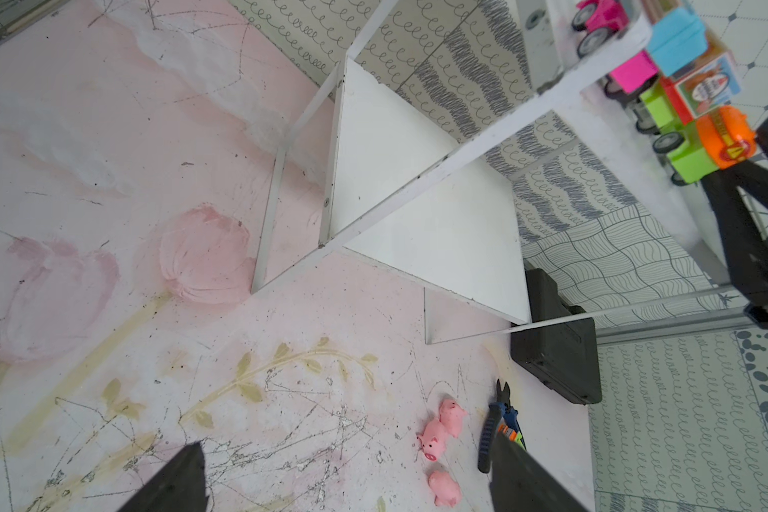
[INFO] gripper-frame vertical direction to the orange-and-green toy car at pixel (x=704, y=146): up
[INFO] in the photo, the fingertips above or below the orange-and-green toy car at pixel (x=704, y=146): below
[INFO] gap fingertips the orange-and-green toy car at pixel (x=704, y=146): 243 mm
